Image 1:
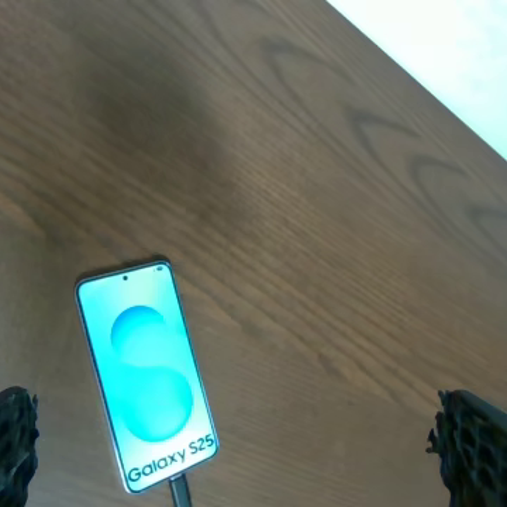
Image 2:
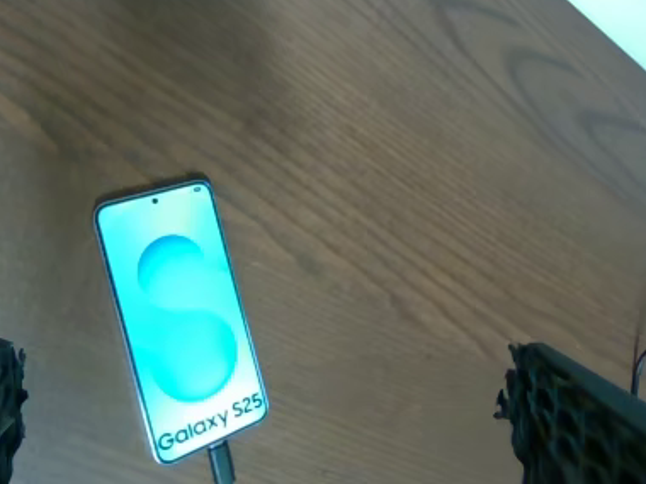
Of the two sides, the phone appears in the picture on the left.
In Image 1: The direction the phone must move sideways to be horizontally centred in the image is right.
